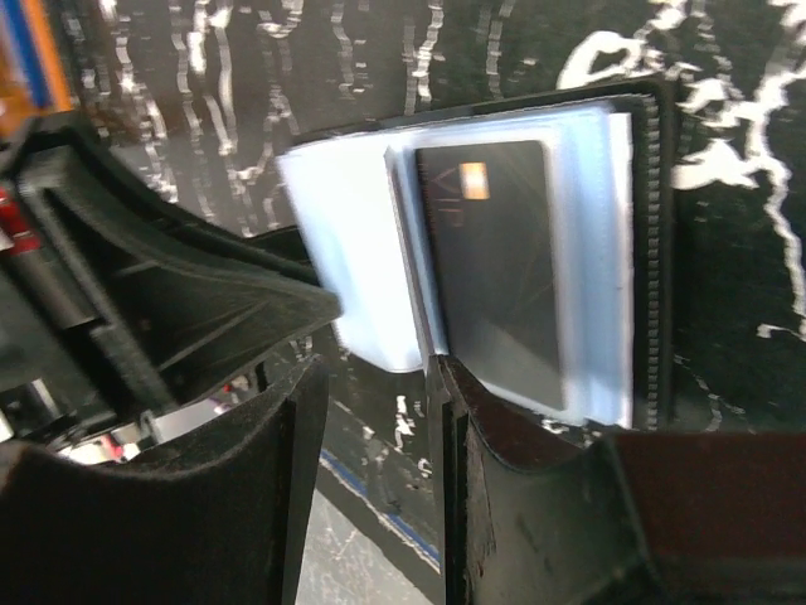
**Is the card holder at (491, 233) within 0.03m of the gripper's fingertips in a straight line?**
No.

**Relative to the gripper, is the black VIP credit card at (485, 189) on the left side?**
No.

